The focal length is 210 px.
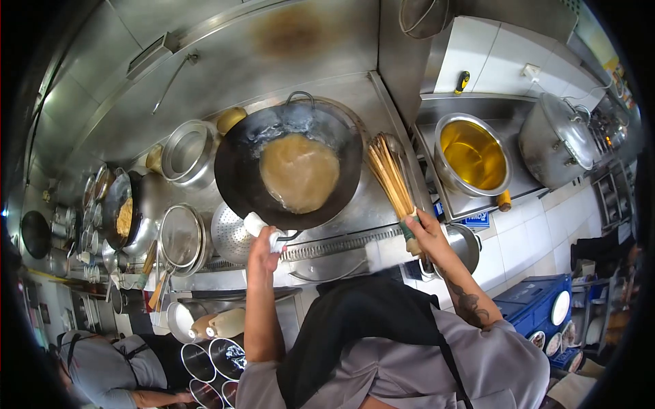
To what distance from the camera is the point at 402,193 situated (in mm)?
438

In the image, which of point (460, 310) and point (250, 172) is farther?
point (250, 172)

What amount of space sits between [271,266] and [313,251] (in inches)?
13.11

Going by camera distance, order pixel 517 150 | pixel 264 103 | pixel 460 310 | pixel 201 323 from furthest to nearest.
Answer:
1. pixel 264 103
2. pixel 517 150
3. pixel 201 323
4. pixel 460 310

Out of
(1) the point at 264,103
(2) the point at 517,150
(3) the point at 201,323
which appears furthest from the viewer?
(1) the point at 264,103

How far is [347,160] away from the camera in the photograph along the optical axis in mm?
652

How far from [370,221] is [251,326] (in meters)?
0.550

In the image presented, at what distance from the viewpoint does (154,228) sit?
2.754ft

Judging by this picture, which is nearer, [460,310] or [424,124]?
[460,310]

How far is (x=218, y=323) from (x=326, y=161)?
63.5 cm

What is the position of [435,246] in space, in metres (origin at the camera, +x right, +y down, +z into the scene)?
(0.208, 0.091, 0.367)

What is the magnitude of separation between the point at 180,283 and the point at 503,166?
4.353 ft

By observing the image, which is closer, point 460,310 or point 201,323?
point 460,310

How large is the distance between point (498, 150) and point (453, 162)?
0.595ft

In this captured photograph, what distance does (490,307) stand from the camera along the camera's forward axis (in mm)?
297

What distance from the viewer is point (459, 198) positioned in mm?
616

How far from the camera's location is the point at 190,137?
89.6 centimetres

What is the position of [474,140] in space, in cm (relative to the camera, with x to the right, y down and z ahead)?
(46.7, -19.1, 53.5)

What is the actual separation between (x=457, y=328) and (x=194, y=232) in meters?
0.845

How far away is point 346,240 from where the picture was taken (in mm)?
771

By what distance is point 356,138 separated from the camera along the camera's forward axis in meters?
0.677

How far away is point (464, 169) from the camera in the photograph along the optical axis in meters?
0.601

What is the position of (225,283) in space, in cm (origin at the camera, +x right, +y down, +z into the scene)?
(-40.9, 33.3, 72.4)
